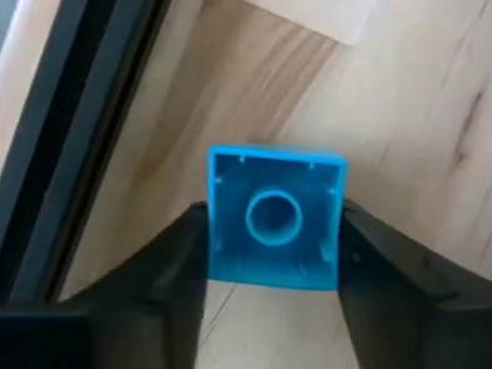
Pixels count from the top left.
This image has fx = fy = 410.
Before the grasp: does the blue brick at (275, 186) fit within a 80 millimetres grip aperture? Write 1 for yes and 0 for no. 1
